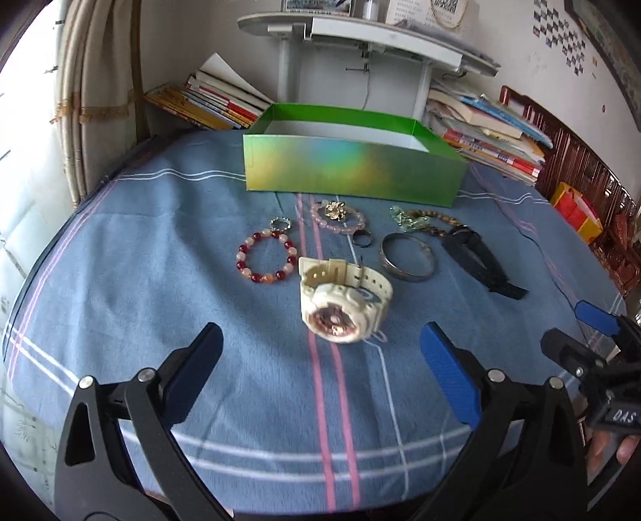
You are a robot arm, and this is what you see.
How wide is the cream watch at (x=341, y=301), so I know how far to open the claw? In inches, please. 2.2 in
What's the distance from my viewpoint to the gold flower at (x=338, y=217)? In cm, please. 25.7 cm
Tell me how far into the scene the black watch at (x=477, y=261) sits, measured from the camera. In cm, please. 23.2 cm
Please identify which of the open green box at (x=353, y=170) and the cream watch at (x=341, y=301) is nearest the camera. the cream watch
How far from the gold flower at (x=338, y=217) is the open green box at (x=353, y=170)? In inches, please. 2.4 in
